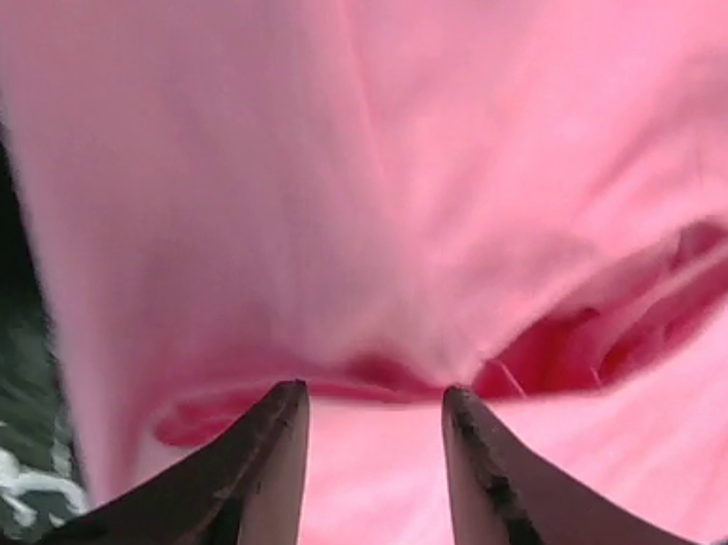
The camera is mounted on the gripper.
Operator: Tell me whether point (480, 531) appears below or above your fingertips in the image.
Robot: below
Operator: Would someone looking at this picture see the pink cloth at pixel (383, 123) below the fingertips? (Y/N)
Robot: N
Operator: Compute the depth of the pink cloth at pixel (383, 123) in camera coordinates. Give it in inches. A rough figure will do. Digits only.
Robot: 6
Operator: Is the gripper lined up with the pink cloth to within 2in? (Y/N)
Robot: Y
